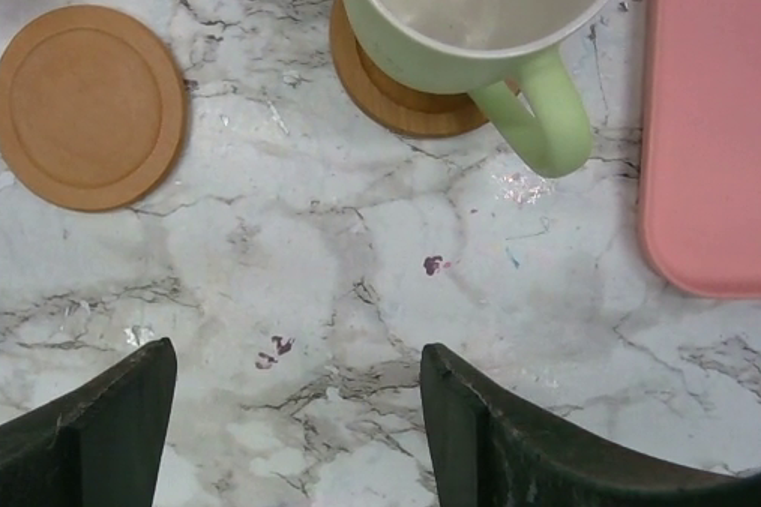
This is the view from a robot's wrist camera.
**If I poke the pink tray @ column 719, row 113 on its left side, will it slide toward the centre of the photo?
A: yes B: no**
B

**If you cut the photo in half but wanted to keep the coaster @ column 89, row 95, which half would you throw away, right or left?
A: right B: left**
A

